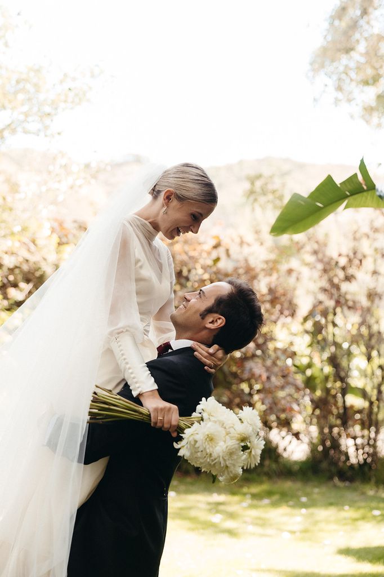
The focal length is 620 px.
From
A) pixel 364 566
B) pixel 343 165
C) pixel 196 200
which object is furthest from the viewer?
pixel 343 165

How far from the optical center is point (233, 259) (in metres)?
7.33

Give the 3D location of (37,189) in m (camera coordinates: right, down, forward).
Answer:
(-1.61, -1.03, 6.51)

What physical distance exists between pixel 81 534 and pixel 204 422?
0.57 metres

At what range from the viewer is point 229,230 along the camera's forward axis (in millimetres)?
8047

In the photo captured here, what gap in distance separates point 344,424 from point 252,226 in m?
3.25

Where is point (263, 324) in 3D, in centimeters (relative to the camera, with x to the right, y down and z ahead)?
(28, 14, 246)

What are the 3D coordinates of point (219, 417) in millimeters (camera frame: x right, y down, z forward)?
(89, 412, 1997)

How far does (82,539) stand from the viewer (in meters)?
2.06

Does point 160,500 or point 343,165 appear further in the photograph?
point 343,165

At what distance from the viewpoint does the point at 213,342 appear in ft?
7.64

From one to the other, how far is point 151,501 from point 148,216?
1.09 meters

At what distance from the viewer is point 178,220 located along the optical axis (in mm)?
2430

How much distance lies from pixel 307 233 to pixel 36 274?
3.08 meters

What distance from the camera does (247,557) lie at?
459 cm

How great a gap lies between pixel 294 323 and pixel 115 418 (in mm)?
5513

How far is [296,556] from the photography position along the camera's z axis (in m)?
4.62

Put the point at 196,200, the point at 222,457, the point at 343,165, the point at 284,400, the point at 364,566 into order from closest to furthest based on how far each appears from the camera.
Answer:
the point at 222,457 → the point at 196,200 → the point at 364,566 → the point at 284,400 → the point at 343,165

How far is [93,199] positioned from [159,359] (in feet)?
19.5

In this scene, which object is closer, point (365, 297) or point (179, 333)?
point (179, 333)

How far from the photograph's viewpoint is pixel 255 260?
7.41 meters

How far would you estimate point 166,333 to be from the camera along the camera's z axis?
2.76 meters

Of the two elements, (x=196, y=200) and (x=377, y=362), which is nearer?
(x=196, y=200)
